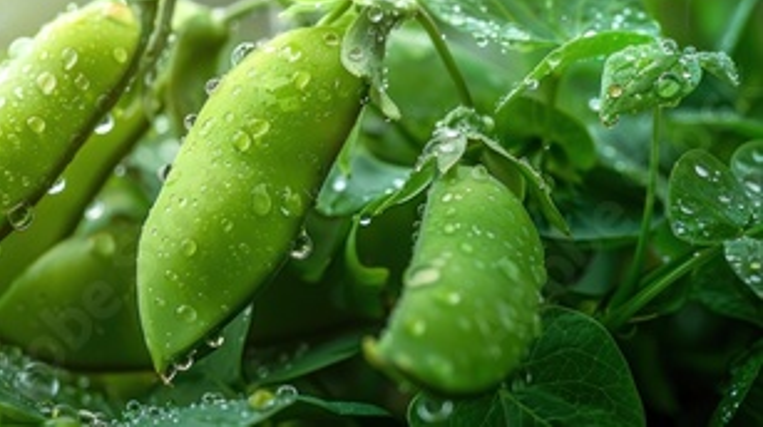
In the real world, how long is the green pea pod @ [242, 187]? (Unit: meters) Answer in JSON.
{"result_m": 0.061}

how wide would u say the green pea pod @ [242, 187] is
(Unit: meters) Answer in JSON.
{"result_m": 0.023}

Taking depth into account, what's the distance between the pea plant leaf @ [1, 376] and the pea plant stem @ [644, 219]? (Unit: meters) Answer in JSON.
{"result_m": 0.118}

